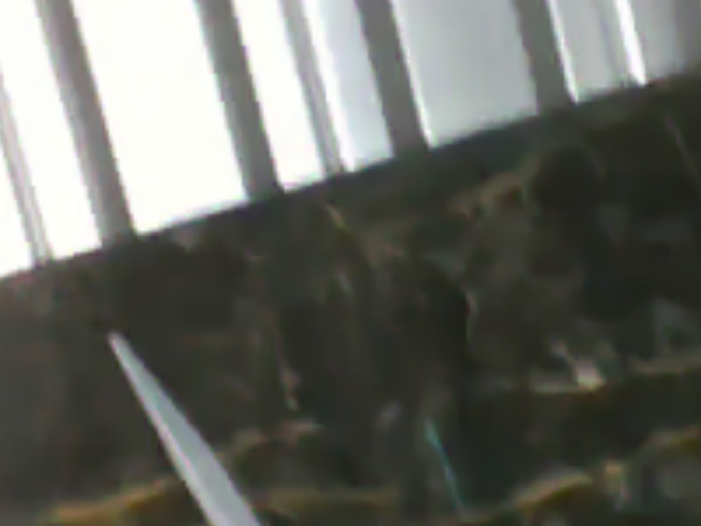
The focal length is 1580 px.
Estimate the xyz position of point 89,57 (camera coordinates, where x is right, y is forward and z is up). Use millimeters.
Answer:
(-62, 390, 49)

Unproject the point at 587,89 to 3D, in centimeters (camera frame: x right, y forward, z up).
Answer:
(5.7, 38.2, 4.2)

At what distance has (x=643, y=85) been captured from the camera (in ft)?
1.250

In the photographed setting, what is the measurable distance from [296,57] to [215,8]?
0.074 feet

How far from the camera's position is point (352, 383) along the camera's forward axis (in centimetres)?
38.8

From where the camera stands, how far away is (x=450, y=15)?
1.261 ft

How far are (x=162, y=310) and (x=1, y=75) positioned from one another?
68 mm

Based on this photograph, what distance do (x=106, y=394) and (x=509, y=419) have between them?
98mm

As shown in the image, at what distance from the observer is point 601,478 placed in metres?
0.384

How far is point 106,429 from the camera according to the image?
392mm

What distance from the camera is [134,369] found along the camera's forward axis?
1.284ft

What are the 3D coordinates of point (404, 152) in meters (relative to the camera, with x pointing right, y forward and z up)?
(0.013, 0.386, 0.027)

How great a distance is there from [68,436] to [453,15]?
0.139 metres

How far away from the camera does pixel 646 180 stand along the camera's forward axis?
0.381 meters

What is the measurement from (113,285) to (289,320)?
0.141 feet

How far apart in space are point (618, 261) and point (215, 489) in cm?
11.3

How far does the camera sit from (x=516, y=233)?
0.384 m

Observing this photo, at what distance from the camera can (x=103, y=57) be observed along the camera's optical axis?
1.281 feet
